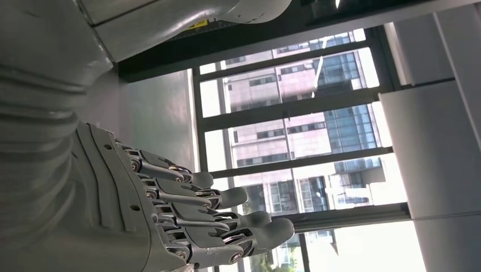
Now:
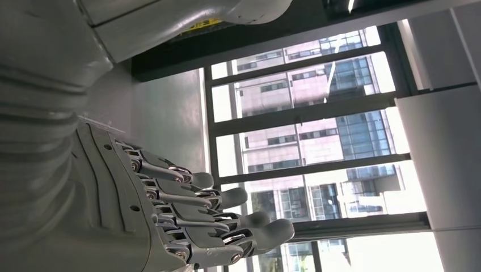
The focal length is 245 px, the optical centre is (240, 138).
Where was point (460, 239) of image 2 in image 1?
[438, 227]
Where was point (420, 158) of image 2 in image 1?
[401, 151]
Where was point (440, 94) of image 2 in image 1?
[421, 89]
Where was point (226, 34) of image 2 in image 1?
[211, 36]
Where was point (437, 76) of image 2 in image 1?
[418, 72]
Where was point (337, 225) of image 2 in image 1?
[324, 217]
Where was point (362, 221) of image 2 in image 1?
[348, 213]
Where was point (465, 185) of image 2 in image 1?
[444, 176]
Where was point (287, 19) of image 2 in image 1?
[270, 23]
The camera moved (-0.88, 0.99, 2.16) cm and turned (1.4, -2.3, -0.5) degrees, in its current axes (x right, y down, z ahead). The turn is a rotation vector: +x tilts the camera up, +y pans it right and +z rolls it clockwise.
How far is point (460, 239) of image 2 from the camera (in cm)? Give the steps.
In image 1: (438, 227)
Lens distortion: small
Without the rotation = (438, 227) rotated by (-1.4, 2.3, 0.5) degrees = (456, 239)
Disparity in x = 456 - 460 = -4 px, too small to triangulate
Depth by eye ≈ 205.9 cm
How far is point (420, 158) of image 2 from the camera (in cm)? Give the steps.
In image 1: (401, 151)
Lens distortion: small
Without the rotation = (401, 151) rotated by (-1.4, 2.3, 0.5) degrees = (416, 159)
Disparity in x = 416 - 420 = -4 px, too small to triangulate
Depth by eye ≈ 224.7 cm
